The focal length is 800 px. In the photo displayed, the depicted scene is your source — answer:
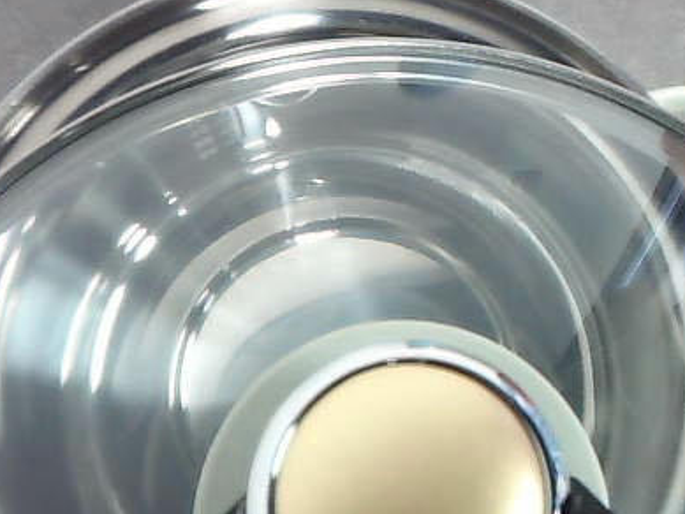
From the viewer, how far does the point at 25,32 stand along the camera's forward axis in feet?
1.34

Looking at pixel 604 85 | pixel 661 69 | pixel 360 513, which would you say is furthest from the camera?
pixel 661 69

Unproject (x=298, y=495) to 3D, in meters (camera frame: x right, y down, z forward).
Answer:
(-0.005, 0.029, 0.098)

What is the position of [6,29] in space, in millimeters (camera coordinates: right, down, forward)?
(-158, -107, 410)

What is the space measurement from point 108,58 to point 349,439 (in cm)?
14.9

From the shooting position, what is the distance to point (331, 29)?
0.21 metres

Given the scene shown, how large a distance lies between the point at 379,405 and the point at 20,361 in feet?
0.33

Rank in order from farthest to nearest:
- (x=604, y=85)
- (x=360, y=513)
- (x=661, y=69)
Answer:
(x=661, y=69) > (x=604, y=85) > (x=360, y=513)

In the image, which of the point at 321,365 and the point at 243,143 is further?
the point at 243,143

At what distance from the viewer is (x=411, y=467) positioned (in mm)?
98

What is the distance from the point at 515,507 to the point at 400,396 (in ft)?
0.07

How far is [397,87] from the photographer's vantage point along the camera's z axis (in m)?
0.17

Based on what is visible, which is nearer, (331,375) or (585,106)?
(331,375)

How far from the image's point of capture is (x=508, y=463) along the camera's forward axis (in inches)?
3.83

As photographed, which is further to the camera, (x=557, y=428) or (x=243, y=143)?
(x=243, y=143)

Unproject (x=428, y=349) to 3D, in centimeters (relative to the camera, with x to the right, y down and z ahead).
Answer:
(1.1, 1.2, 10.3)

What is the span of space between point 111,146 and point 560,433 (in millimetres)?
102

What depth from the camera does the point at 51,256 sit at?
16.7 centimetres

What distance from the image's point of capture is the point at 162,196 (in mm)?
172

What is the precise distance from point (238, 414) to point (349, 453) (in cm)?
2.8

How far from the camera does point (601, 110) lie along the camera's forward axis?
6.34 inches

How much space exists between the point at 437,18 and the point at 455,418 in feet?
0.43

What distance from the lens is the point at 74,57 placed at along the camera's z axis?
21.7cm
